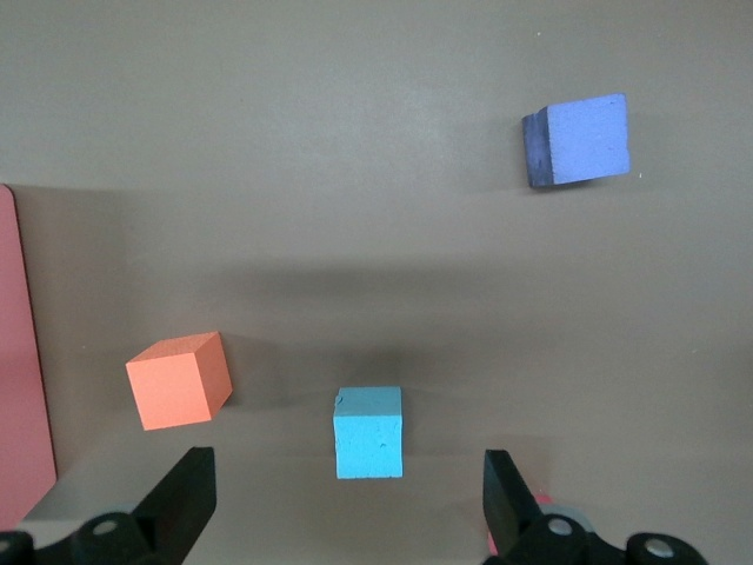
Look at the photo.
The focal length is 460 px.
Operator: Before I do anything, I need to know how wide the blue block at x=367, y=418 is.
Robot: 2.2 inches
